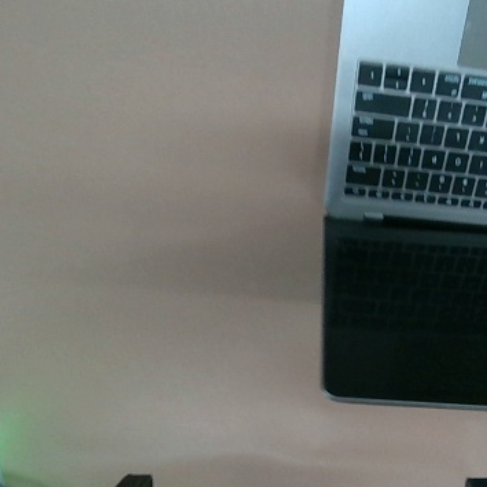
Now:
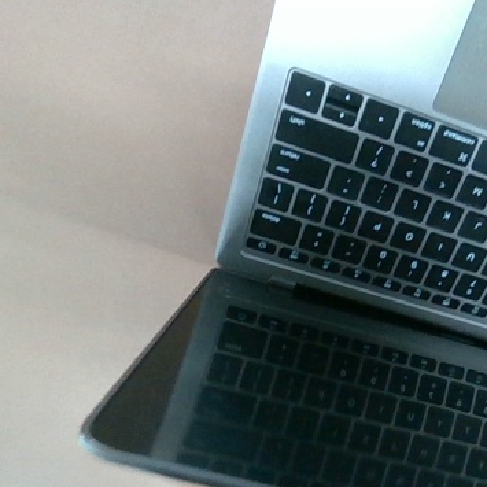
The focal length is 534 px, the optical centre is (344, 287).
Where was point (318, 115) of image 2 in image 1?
[381, 88]
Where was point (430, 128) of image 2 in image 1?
[458, 79]
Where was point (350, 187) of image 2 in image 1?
[410, 134]
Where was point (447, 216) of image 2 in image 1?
[482, 140]
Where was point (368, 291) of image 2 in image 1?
[435, 209]
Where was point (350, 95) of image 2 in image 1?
[400, 69]
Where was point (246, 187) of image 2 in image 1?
[339, 152]
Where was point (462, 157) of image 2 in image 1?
[484, 95]
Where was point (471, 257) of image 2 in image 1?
out of view
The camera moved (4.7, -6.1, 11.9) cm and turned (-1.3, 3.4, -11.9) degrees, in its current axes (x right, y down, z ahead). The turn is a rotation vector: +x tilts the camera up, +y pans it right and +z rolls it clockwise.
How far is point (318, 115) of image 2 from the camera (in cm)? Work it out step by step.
In image 1: (381, 88)
Lens distortion: small
Corrected for the turn = (381, 88) rotated by (1.3, -3.4, 11.9) degrees = (391, 84)
Parallax in x = 391 - 318 = 73 px
Pixels from centre = 391 - 344 = 47 px
Depth = (focal length * move right - pixels from centre * move ahead) / parallax = (534 * 4.7 - 47 * 11.9) / 73 = (2509.8 - 559.3) / 73 = 1950.5 / 73 = 26.7 cm
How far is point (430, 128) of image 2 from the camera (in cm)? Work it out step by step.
In image 1: (458, 79)
Lens distortion: small
Corrected for the turn = (458, 79) rotated by (1.3, -3.4, 11.9) degrees = (468, 93)
Parallax in x = 468 - 430 = 38 px
Pixels from centre = 468 - 344 = 124 px
Depth = (focal length * move right - pixels from centre * move ahead) / parallax = (534 * 4.7 - 124 * 11.9) / 38 = (2509.8 - 1475.6) / 38 = 1034.2 / 38 = 27.2 cm
